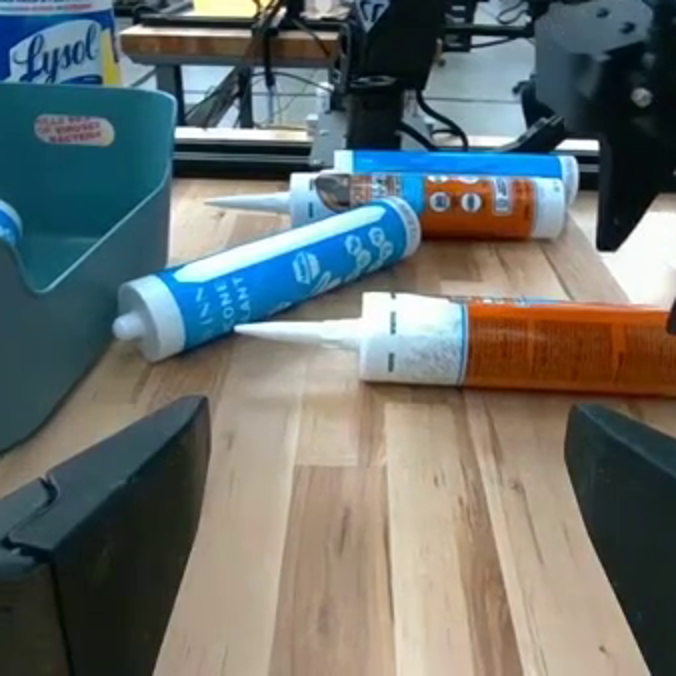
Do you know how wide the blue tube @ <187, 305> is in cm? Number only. 4.3
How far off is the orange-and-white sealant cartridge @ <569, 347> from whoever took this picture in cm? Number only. 33.4
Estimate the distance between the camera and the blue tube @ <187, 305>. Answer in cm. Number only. 36.3
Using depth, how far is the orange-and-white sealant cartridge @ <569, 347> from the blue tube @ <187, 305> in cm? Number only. 20.7
